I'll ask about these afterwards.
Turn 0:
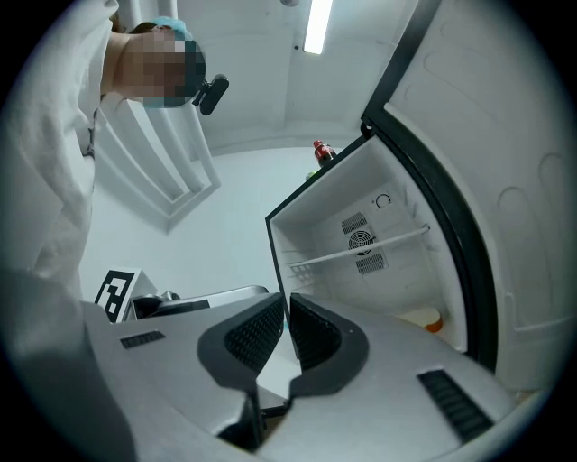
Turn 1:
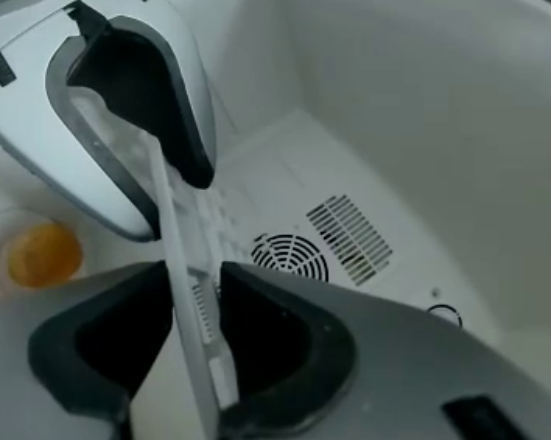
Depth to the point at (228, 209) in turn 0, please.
1.21m.
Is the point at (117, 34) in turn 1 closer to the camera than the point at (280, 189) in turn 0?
Yes.
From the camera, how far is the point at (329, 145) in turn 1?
0.29m.
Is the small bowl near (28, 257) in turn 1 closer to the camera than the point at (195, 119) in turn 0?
Yes.
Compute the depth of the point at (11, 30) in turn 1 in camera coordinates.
0.03m.
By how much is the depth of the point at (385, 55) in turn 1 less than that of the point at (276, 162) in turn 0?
1.45m.
